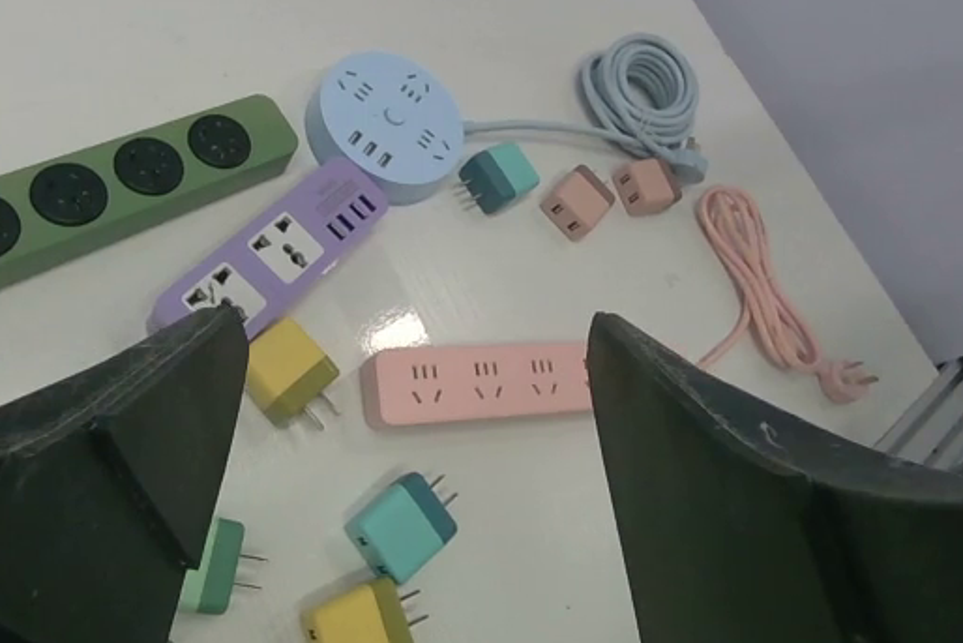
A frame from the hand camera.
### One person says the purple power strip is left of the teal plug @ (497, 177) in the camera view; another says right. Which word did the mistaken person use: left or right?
right

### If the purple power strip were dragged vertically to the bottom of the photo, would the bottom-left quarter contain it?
yes

